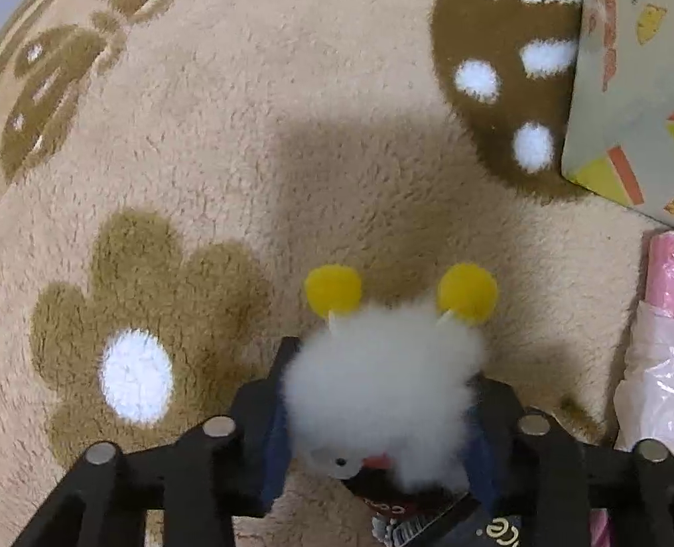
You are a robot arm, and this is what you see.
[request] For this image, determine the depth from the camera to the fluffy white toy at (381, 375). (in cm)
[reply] approx. 9.5 cm
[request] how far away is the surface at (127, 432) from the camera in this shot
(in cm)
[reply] approx. 13.4 cm
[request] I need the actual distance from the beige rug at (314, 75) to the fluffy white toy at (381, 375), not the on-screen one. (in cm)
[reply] approx. 10.9 cm
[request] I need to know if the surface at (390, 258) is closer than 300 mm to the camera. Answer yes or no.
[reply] yes
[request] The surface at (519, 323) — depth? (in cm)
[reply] approx. 12.5 cm
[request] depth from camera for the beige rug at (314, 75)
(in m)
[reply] approx. 0.140 m
